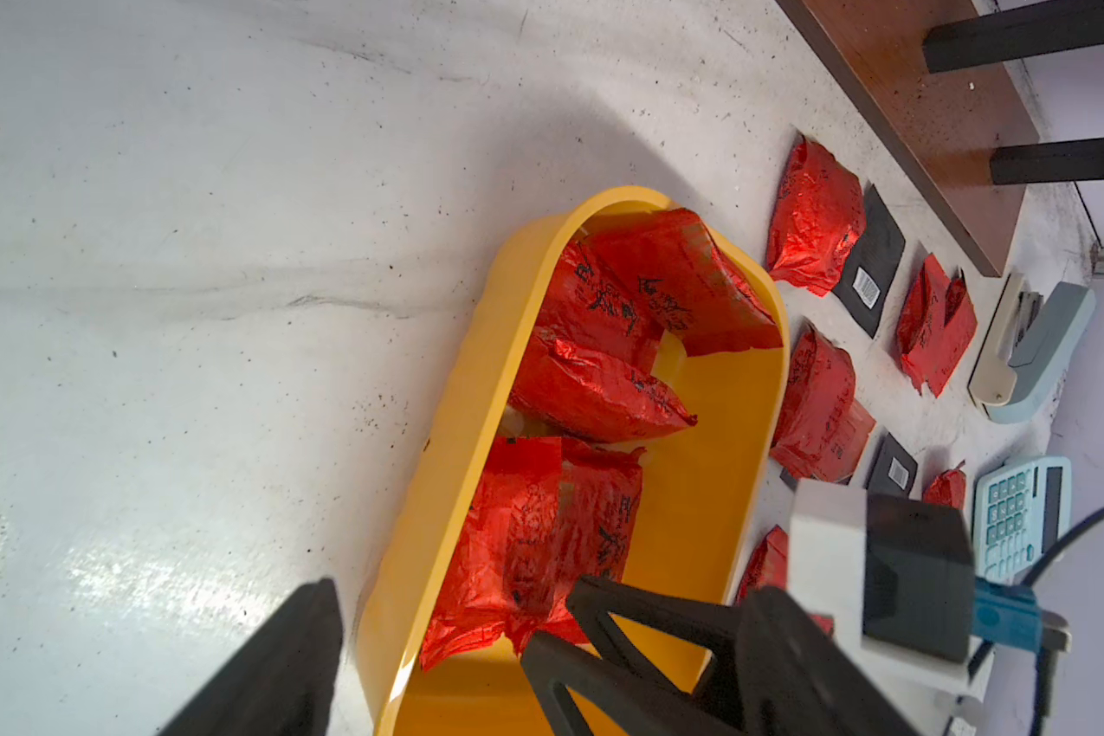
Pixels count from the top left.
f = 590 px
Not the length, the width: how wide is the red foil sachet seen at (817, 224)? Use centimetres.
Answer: 5.9 centimetres wide.
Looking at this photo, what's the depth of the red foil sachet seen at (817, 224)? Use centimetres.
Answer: About 37.6 centimetres from the camera.
